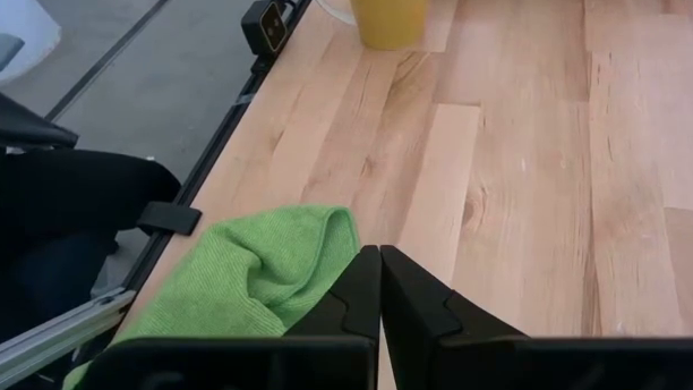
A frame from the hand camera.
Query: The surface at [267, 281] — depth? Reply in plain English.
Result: The camera is 26.4 centimetres from the surface at [267, 281].
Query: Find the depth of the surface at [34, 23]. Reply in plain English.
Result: Roughly 208.0 centimetres.
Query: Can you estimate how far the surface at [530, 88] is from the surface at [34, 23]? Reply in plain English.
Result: About 274.0 centimetres apart.
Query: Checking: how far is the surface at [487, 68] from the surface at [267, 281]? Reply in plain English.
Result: Around 30.1 centimetres, point to point.
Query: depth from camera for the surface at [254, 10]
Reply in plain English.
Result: It's 41.7 centimetres away.
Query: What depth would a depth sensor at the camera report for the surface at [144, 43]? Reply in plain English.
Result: The depth is 205.9 centimetres.
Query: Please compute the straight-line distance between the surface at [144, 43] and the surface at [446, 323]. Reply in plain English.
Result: roughly 246.3 centimetres
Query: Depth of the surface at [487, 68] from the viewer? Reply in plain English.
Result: Close to 37.9 centimetres.
